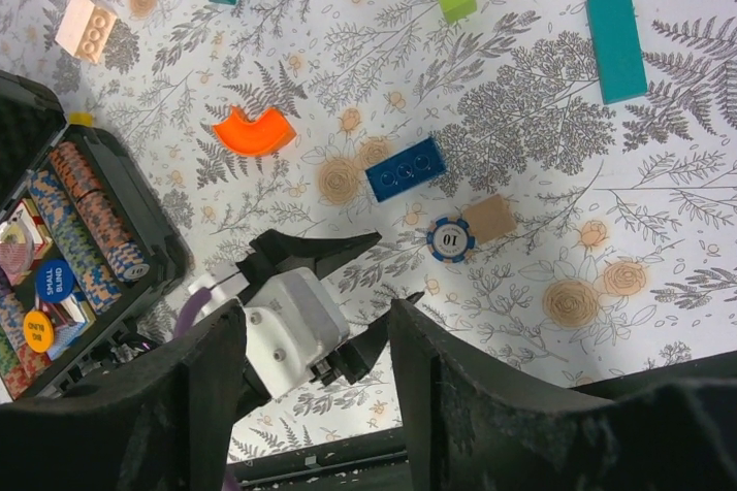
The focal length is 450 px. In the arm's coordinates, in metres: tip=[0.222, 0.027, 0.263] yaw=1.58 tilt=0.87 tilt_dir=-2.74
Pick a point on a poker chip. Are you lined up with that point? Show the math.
Poker chip: at (450, 239)
Where the gripper would land if it went straight down: (446, 249)
Offset right in the picture ≈ 0.003 m
Offset up in the picture ≈ 0.008 m
Picture right, in the arm's axes = (cos(yaw), sin(yaw)) = (cos(1.58), sin(1.58)) = (-0.009, 1.000)
Picture up, in the arm's axes = (-sin(yaw), cos(yaw)) = (-1.000, -0.009)
Move = offset right × picture right + offset up × picture up = 0.003 × (-0.009, 1.000) + 0.008 × (-1.000, -0.009) = (-0.008, 0.003) m
Target = tip + move = (0.222, 0.027) + (-0.008, 0.003) = (0.214, 0.030) m
Distance to move = √((-0.008)² + 0.003²) = 0.009 m
Lined up (within 0.02 m)? 0.009 < 0.02, so yes
